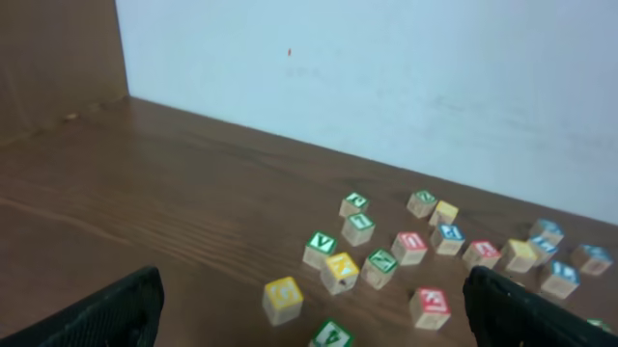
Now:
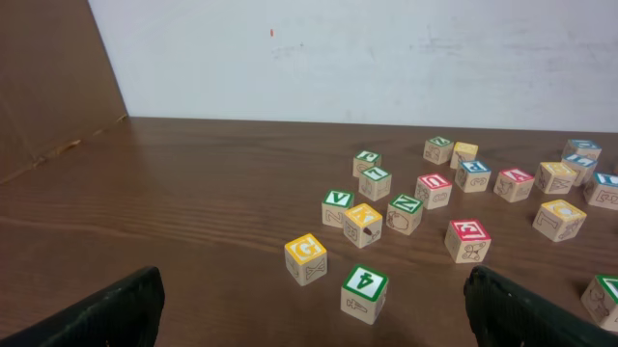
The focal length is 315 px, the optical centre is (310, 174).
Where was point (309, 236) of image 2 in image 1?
[289, 279]
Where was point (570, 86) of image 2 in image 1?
[551, 167]
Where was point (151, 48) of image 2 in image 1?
[165, 37]
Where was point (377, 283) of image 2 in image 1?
[342, 342]
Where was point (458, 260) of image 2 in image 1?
[417, 325]
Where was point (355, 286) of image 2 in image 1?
[323, 342]
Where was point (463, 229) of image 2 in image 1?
[428, 300]
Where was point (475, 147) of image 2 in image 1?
[455, 210]
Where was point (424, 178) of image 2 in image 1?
[403, 236]
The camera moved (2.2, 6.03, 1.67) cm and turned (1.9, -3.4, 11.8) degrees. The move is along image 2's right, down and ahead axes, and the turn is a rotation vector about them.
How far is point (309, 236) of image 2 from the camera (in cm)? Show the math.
Match in image 1: (289, 279)
Lens distortion: small
Without the rotation = (289, 279) rotated by (-1.9, 3.4, -11.8) degrees = (331, 291)
Disparity in y = 291 − 236 = 55 px
Pixels from centre = 291 − 174 = 117 px
Depth = (focal length × move down − pixels from centre × move ahead) ÷ disparity = (315 × 6.03 − 117 × 1.67) ÷ 55 = (1899.45 − 195.39) ÷ 55 = 1704.06 ÷ 55 = 31.0 cm
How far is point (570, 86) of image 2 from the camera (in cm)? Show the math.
Match in image 1: (551, 167)
Lens distortion: small
Without the rotation = (551, 167) rotated by (-1.9, 3.4, -11.8) degrees = (575, 124)
Disparity in y = 124 − 86 = 38 px
Pixels from centre = 124 − 174 = -50 px
Depth = (focal length × move down − pixels from centre × move ahead) ÷ disparity = (315 × 6.03 − (-50) × 1.67) ÷ 38 = (1899.45 − (-83.5)) ÷ 38 = 1982.95 ÷ 38 = 52.2 cm
